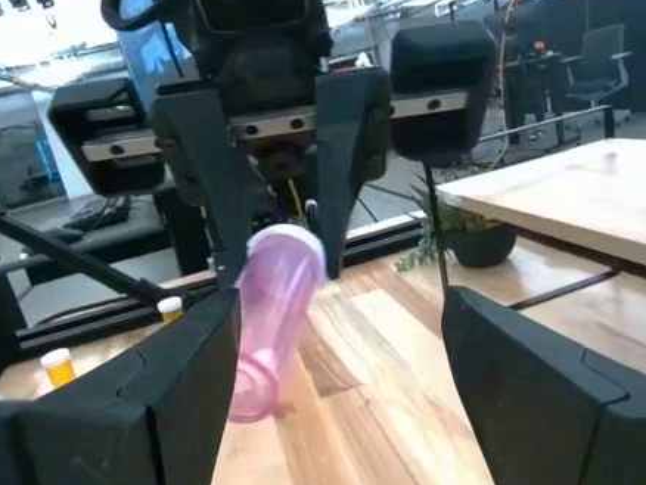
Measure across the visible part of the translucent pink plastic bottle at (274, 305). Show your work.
Physical span: about 6.2 cm
Edges: (243, 422), (296, 226)
Span in pixels = sqrt((296 - 243)^2 + (422 - 226)^2) = 203 px
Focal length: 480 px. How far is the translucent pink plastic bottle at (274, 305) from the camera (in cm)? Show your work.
Distance = focal length * physical span / span in pixels = 480 * 6.2 / 203 = 14.7 cm
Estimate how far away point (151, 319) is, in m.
0.676
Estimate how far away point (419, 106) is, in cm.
20.9
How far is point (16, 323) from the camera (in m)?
0.678
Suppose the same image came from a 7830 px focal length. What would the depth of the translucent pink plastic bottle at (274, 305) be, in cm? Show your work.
Distance = focal length * physical span / span in pixels = 7830 * 6.2 / 203 = 239.1 cm
